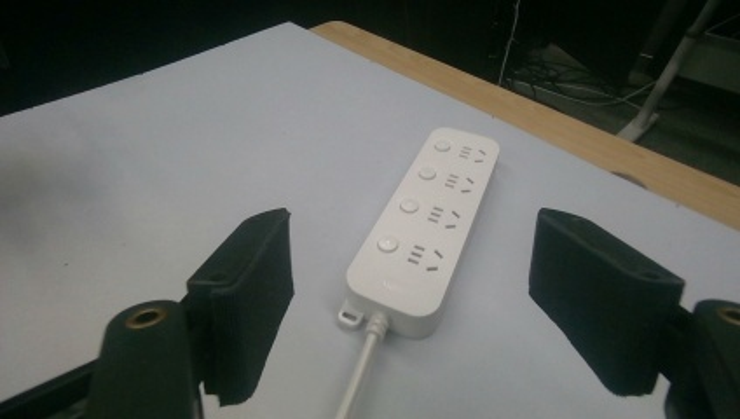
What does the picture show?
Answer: A white power strip with a cord lies on a pale tabletop between two dark gripper fingers.
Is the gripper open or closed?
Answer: Open
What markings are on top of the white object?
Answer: It has four groups of dark slots, each next to a round button.
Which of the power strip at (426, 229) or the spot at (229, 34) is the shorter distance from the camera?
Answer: power strip at (426, 229)
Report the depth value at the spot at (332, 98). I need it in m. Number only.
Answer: 0.47
